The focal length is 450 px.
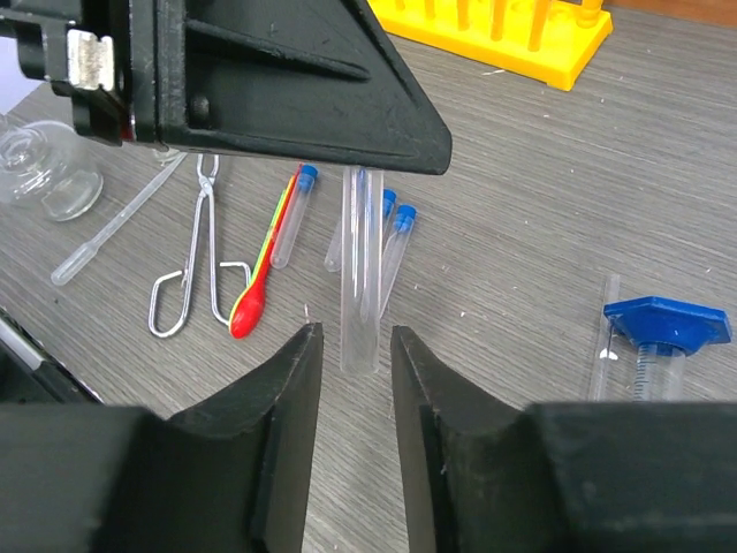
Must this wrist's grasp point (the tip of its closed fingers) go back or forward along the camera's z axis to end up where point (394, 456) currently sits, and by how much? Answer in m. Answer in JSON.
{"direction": "forward", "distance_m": 0.100}

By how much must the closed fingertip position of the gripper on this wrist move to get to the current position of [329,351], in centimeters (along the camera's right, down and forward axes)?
(-1.8, 2.6, 13.4)

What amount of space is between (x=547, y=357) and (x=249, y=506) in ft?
0.760

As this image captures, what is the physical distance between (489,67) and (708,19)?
165 millimetres

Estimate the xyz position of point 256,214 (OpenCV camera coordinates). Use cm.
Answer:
(-8.0, -5.1, 34.3)

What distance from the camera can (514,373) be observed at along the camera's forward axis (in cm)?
25.7

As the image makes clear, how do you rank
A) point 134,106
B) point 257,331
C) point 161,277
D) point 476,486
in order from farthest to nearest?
point 161,277
point 257,331
point 134,106
point 476,486

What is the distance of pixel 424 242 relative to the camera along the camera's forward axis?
0.306 meters

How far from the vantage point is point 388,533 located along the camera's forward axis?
232 millimetres

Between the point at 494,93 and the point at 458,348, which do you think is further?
the point at 494,93

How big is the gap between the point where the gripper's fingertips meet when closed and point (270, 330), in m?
0.160

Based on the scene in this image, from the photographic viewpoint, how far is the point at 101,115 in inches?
3.80

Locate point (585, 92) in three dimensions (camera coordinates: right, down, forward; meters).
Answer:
(0.169, -0.143, 0.339)

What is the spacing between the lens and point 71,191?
36.6 centimetres

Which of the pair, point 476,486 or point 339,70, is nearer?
point 476,486

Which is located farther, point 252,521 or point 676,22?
point 676,22

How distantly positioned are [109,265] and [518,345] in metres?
0.302

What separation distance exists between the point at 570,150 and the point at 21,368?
41.4 cm

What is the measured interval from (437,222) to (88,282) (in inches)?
10.47

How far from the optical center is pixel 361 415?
0.860ft

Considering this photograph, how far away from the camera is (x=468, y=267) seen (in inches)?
11.50

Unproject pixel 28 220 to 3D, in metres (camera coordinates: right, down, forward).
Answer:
(-0.287, -0.053, 0.385)

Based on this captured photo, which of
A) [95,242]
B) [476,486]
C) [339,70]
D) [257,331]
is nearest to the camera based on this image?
[476,486]

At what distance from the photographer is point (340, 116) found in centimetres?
12.0

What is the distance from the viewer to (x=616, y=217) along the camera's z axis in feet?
0.949

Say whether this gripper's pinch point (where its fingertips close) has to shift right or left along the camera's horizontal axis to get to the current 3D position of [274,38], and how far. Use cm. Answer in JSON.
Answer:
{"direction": "left", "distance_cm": 1.9}

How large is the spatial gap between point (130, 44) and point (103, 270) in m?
0.301
